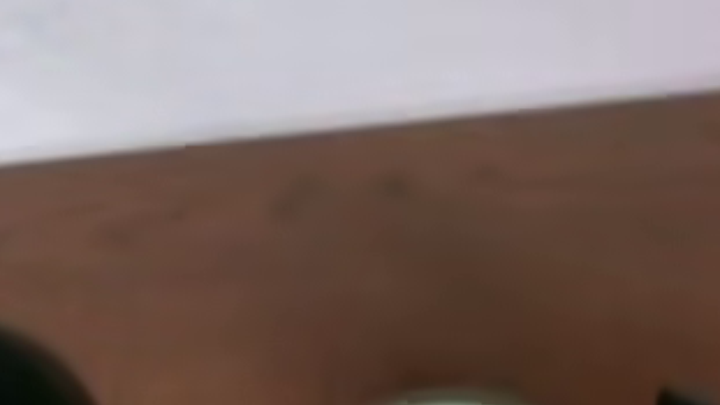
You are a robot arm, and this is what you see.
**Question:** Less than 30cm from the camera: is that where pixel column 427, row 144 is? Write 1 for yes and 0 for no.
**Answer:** 0

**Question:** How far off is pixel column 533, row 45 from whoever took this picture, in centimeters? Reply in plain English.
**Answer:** The distance between the lens and pixel column 533, row 45 is 64.1cm.

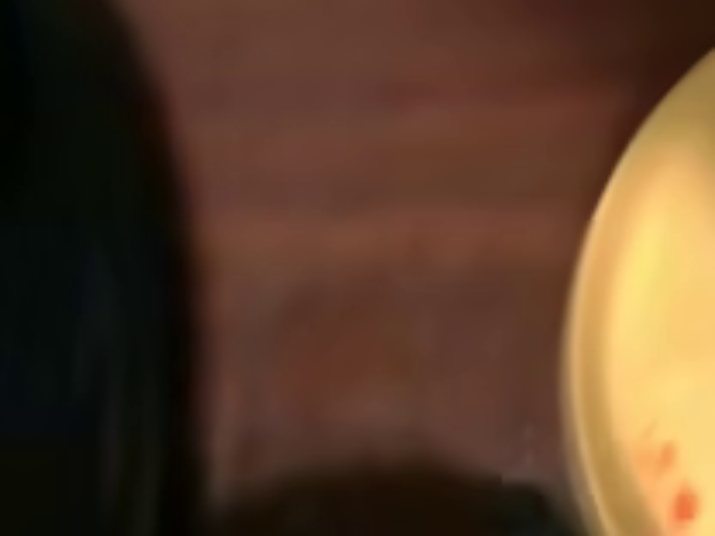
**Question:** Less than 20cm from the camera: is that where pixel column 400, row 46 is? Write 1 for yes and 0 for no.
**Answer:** 0

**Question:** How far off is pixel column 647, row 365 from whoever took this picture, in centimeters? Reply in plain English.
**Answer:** The distance between the lens and pixel column 647, row 365 is 26.0cm.

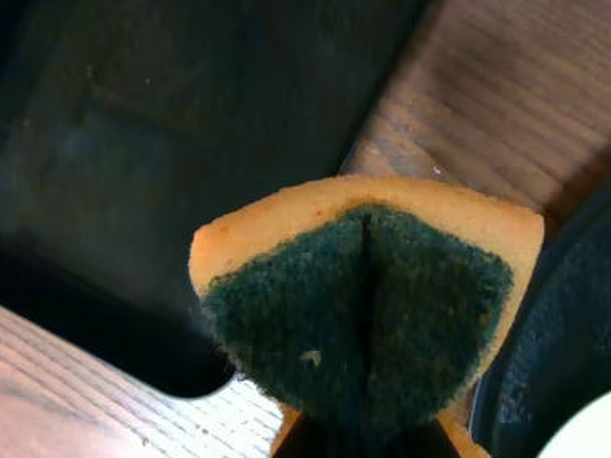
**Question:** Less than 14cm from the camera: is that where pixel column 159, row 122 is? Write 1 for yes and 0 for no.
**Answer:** 0

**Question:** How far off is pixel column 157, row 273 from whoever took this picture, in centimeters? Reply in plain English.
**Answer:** The distance between the lens and pixel column 157, row 273 is 27.2cm.

